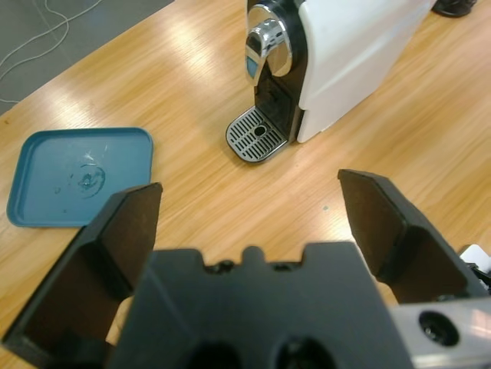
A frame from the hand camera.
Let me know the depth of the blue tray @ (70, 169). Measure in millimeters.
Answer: About 387 millimeters.
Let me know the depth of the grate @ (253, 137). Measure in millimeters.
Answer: About 359 millimeters.
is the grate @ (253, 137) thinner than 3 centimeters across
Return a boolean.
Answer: false
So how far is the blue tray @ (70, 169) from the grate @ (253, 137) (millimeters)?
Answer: That's roughly 317 millimeters.
